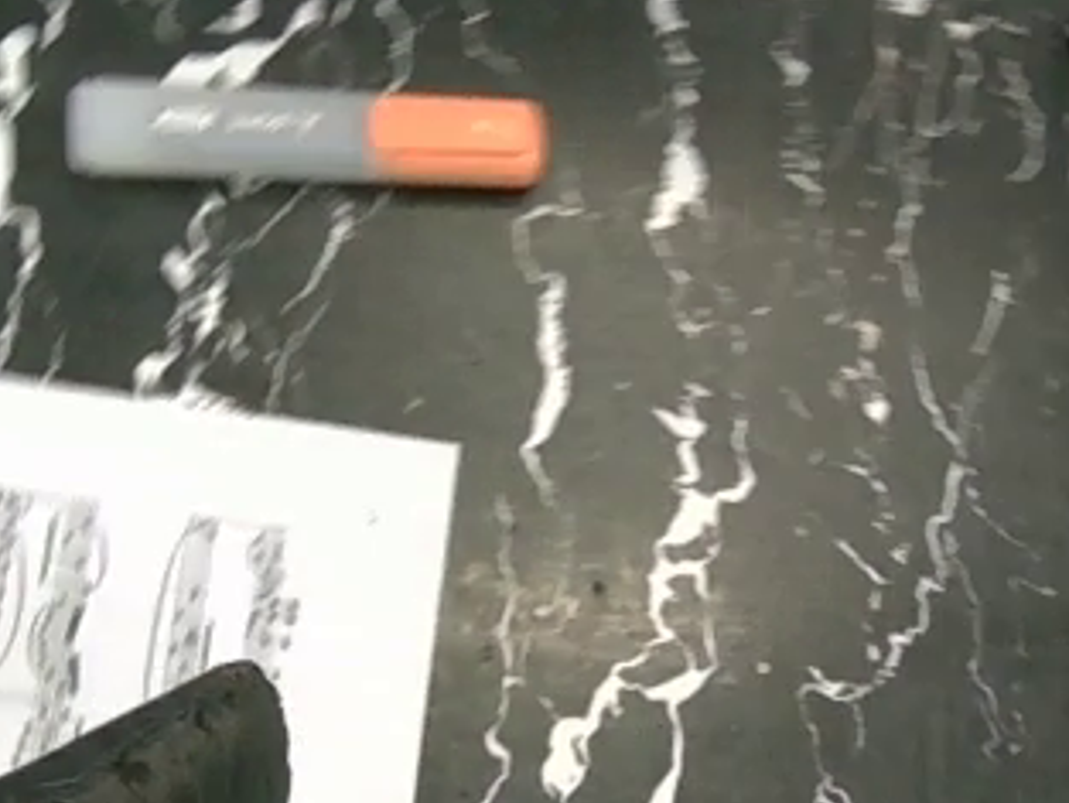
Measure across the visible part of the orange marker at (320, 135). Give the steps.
Physical size: about 11.9 cm
Edge pixels: (66, 126), (543, 143)
Size in the image = sqrt((543 - 66)^2 + (143 - 126)^2) = 477 px
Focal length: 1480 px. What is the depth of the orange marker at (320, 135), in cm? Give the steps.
Distance from the camera = focal length * physical size / size in the image = 1480 * 11.9 / 477 = 36.9 cm
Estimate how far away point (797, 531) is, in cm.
40.8
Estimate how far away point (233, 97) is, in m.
0.38
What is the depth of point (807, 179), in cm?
43.0
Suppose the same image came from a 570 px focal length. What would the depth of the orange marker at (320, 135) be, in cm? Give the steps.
Distance from the camera = focal length * physical size / size in the image = 570 * 11.9 / 477 = 14.2 cm
